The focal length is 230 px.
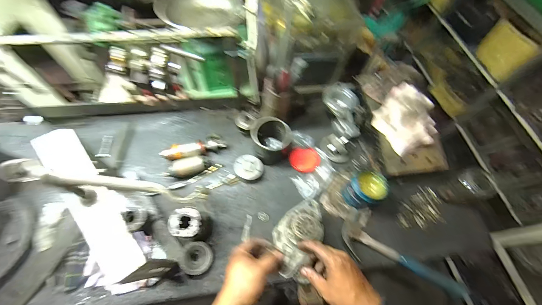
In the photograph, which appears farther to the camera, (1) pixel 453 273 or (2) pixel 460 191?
(1) pixel 453 273

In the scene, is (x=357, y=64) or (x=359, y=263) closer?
(x=359, y=263)

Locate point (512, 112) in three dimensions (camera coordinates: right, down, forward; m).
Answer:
(1.182, -0.196, 1.122)

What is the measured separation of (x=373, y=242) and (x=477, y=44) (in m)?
1.451

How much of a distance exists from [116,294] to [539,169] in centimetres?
183.1

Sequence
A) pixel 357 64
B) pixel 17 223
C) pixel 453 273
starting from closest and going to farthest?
1. pixel 17 223
2. pixel 357 64
3. pixel 453 273

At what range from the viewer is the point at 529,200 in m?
1.112

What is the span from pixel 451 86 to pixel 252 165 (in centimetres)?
140.4

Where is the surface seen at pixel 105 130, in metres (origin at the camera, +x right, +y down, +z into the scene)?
(-0.564, -0.073, 0.780)

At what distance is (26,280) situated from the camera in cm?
55.7

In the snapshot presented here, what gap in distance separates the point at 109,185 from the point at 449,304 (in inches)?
66.32

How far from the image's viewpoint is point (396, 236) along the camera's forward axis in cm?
66.4

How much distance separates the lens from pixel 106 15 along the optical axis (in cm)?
85.1

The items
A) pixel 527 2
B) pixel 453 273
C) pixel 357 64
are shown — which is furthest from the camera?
pixel 453 273

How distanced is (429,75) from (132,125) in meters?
1.779

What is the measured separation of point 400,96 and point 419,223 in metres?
0.379

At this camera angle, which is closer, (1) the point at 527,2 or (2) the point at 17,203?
(2) the point at 17,203

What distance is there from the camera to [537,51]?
3.480 feet

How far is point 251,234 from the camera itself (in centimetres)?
64.4

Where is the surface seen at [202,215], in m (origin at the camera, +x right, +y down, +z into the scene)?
(-0.170, 0.155, 0.568)

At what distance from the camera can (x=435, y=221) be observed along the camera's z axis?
68.1cm

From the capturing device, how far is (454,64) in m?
1.582

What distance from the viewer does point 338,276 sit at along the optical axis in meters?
0.395
